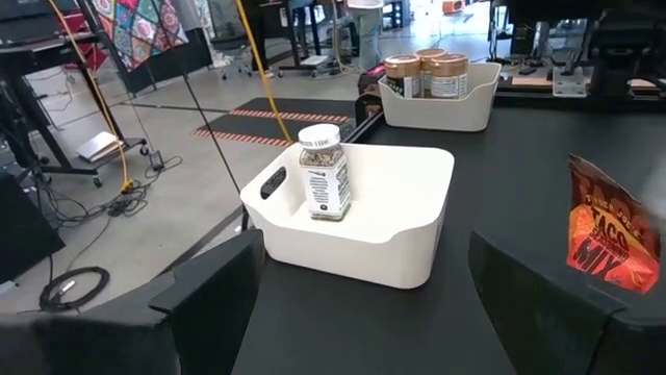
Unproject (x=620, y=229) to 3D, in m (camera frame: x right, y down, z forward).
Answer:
(0.189, 0.026, 0.221)

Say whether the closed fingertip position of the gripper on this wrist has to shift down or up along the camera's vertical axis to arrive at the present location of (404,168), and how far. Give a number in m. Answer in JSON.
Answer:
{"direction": "up", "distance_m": 0.044}

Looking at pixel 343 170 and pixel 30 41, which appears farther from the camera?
pixel 30 41

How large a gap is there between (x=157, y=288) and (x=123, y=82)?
198.34 inches

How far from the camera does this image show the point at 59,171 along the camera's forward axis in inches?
101.30

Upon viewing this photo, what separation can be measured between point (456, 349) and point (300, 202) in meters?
0.238

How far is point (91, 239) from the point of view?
194.7 centimetres

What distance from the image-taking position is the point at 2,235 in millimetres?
1678

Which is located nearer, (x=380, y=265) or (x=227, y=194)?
(x=380, y=265)

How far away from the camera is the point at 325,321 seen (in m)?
0.296

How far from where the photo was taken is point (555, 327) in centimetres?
7.0

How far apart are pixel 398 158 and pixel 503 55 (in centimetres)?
370.7

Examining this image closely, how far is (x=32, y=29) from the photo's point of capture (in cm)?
225.3

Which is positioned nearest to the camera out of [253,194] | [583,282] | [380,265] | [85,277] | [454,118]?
[583,282]

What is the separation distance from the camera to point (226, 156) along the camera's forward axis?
2583 millimetres

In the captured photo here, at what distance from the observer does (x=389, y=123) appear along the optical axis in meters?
0.623

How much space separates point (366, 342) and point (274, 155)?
2271 millimetres

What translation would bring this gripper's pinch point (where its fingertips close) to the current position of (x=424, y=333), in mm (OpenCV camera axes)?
(62, 98, 164)

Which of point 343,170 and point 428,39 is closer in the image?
point 343,170

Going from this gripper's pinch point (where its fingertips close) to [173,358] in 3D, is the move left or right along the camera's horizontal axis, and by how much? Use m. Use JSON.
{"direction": "left", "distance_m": 0.039}

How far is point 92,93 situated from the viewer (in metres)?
2.671

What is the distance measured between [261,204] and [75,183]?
2979mm

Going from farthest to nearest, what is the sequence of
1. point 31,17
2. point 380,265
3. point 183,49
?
point 183,49
point 31,17
point 380,265

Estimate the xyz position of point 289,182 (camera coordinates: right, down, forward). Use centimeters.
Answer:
(-5.5, -0.9, 40.2)

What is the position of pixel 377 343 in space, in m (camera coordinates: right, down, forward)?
(0.034, 0.124, 0.273)

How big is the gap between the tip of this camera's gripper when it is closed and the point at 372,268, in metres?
0.206

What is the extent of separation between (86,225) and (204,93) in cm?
267.9
